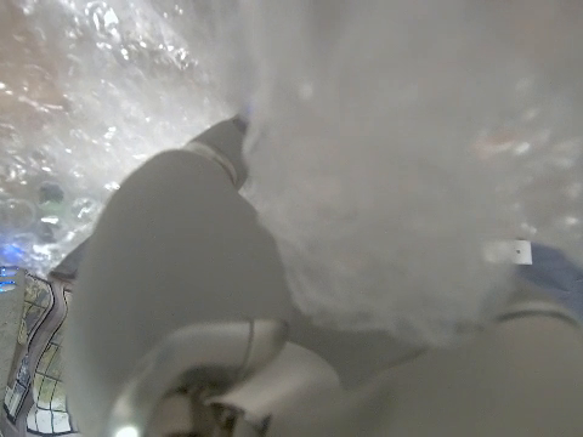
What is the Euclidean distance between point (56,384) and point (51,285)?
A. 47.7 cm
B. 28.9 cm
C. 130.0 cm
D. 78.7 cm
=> B
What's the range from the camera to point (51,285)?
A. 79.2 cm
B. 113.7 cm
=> A
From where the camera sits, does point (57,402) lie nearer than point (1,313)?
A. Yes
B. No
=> A
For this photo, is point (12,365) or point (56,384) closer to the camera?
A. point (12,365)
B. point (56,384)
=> B
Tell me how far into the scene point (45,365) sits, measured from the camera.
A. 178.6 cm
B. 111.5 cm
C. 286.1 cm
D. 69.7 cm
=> D
